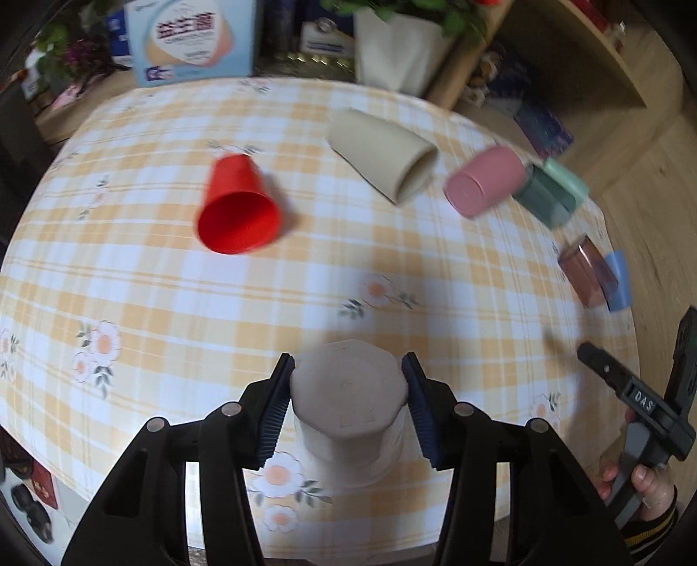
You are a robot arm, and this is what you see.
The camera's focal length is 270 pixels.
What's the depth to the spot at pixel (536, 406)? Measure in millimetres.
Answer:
225 mm.
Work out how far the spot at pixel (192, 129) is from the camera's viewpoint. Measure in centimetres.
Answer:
26.7 cm.
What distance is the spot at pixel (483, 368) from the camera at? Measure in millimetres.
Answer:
227 mm.
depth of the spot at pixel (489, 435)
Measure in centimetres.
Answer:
6.1 cm.
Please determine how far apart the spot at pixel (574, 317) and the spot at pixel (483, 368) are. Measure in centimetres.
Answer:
22.3 cm.
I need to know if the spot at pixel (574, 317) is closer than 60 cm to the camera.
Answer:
Yep.
